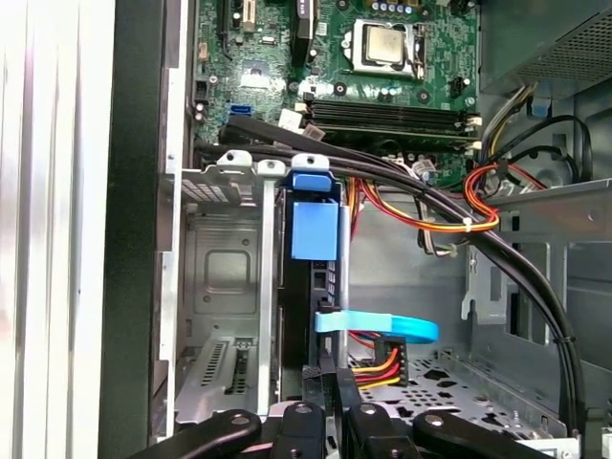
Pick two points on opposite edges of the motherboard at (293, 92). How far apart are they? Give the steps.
Real size ~ 24.6 cm
Edges: (193, 92), (477, 92)
Size in the image = 477 - 193 = 284 px
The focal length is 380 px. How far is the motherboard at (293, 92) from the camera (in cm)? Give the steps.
Depth = focal length * real size / size in the image = 380 * 24.6 / 284 = 32.9 cm
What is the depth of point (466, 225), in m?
0.243
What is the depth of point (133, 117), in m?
0.148
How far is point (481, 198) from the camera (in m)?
0.317
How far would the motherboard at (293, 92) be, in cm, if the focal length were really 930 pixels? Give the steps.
Depth = focal length * real size / size in the image = 930 * 24.6 / 284 = 80.6 cm
